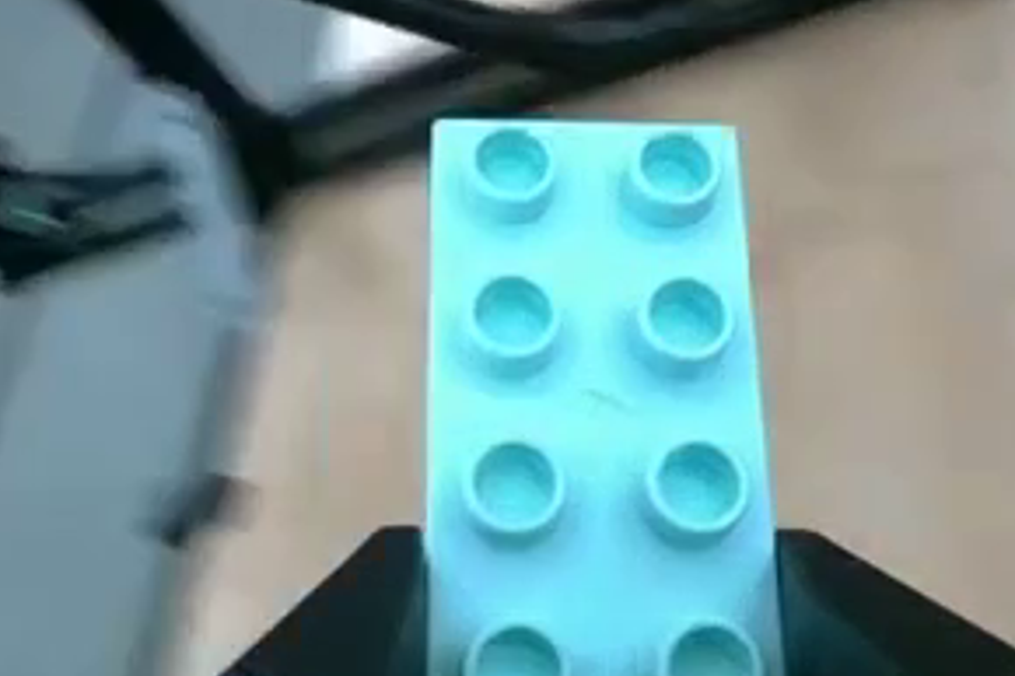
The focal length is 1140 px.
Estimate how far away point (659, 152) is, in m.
0.12
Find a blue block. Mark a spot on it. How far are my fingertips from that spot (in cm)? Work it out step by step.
Where the fingertips would meet: at (611, 581), depth ≈ 10.9 cm
Blue block: at (603, 537), depth ≈ 10.3 cm
Ahead = object depth − fingertip depth = 10.3 − 10.9 = -0.6 cm
Right of the fingertips ≈ -0.1 cm
Down from the fingertips ≈ -0.5 cm
Straight-line distance = √(ahead² + right² + down²) = √((-0.6)² + (-0.1)² + (-0.5)²) = 0.8 cm
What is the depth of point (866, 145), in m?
0.54
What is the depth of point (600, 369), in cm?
10.9
